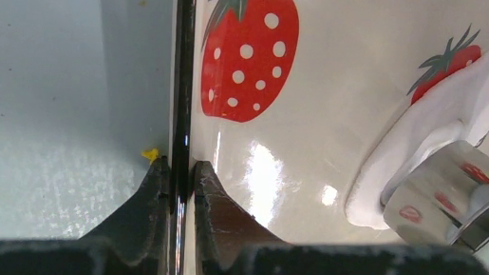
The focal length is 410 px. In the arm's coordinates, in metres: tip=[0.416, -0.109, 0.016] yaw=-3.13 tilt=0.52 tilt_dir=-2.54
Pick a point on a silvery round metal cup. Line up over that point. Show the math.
Silvery round metal cup: at (459, 198)
Going straight down, the gripper lands at: (179, 163)
Gap right in the image ≈ 0.139 m
Gap up in the image ≈ -0.049 m
Image right, in the arm's axes = (cos(yaw), sin(yaw)) = (cos(-3.13), sin(-3.13)) = (-1.000, -0.012)
Image up, in the arm's axes = (-sin(yaw), cos(yaw)) = (0.012, -1.000)
Move = gap right × image right + gap up × image up = 0.139 × (-1.000, -0.012) + (-0.049) × (0.012, -1.000) = (-0.140, 0.047) m
New position = tip + move = (0.416, -0.109) + (-0.140, 0.047) = (0.276, -0.062) m
Distance to move = √((-0.140)² + 0.047²) = 0.148 m
Lined up before the move (within 0.02 m)? 0.148 ≥ 0.02, so no
